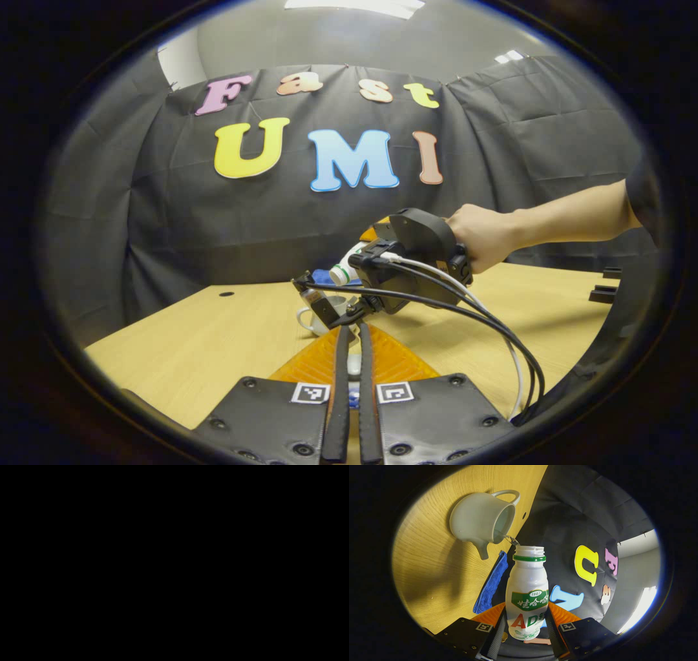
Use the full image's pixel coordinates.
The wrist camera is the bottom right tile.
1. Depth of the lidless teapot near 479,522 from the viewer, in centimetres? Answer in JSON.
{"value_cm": 5.7}
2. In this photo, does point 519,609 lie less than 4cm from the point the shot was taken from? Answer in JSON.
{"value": false}
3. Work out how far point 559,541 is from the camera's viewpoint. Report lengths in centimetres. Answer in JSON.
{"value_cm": 53.0}
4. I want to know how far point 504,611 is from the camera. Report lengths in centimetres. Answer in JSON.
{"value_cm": 10.8}
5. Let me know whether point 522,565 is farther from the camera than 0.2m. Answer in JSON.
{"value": false}
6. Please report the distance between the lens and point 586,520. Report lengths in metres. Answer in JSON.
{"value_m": 0.493}
